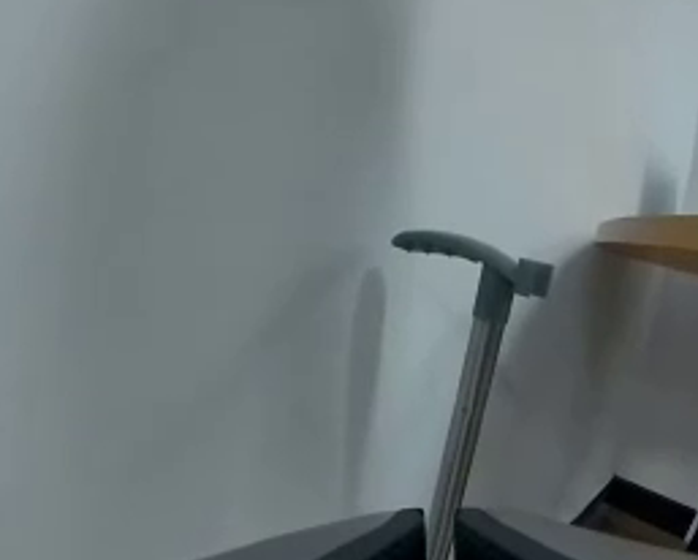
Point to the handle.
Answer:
(465, 406)

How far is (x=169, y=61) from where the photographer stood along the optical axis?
0.656 feet

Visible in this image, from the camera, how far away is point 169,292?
8.79 inches

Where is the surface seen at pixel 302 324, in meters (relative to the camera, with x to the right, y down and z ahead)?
(-0.031, 0.029, 0.275)

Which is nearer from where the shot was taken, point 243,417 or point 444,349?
point 243,417

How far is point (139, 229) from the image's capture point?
0.687 ft

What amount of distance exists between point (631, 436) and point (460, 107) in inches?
39.48

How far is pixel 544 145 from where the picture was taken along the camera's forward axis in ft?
1.292

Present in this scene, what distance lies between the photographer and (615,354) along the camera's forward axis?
2.150 ft

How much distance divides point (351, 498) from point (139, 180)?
28.2 cm

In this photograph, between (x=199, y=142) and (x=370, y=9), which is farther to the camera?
(x=370, y=9)

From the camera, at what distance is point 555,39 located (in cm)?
37.2

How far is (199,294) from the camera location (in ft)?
0.763

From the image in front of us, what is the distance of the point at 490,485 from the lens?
0.461 m

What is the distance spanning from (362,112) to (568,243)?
337 mm

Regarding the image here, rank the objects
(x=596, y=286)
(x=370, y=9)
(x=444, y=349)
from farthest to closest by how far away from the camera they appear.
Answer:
(x=596, y=286)
(x=444, y=349)
(x=370, y=9)

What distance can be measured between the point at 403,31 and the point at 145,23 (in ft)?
0.555

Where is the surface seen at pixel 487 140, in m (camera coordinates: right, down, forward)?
(0.119, -0.128, 0.343)
